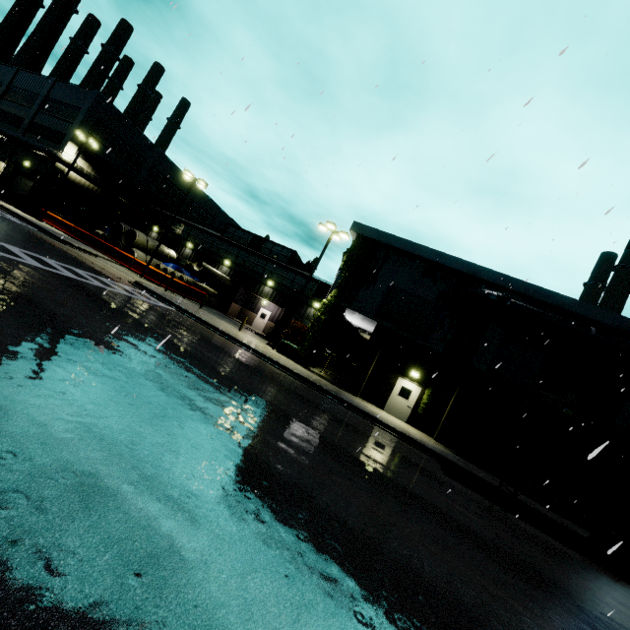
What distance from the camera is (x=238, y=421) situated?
698 centimetres

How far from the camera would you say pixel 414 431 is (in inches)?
705

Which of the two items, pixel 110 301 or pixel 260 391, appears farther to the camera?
pixel 110 301

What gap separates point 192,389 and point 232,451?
2556 mm

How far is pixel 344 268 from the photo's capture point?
22062 millimetres

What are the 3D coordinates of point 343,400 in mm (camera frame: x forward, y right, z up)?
(16094, 1433, -4350)

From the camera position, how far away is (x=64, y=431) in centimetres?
387

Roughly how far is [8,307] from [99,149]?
129 feet

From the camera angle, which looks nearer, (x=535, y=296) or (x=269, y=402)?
(x=269, y=402)

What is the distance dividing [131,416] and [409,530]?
5388 millimetres

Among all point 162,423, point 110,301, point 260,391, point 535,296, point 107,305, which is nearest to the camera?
point 162,423

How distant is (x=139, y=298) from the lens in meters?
16.7

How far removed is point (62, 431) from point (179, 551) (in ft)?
7.02

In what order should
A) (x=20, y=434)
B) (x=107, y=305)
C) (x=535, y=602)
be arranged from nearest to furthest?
(x=20, y=434) < (x=535, y=602) < (x=107, y=305)

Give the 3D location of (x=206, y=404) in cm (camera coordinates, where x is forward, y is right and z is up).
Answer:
(704, -243, -199)

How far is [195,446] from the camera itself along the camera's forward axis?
16.6 feet

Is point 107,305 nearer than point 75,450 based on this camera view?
No

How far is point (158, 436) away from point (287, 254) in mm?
34472

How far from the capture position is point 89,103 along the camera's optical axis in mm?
33562

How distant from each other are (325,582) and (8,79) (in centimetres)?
6098

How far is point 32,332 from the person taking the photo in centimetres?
618

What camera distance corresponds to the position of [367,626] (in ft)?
10.8

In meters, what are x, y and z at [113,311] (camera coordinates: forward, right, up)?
(11.13, -7.11, 0.12)
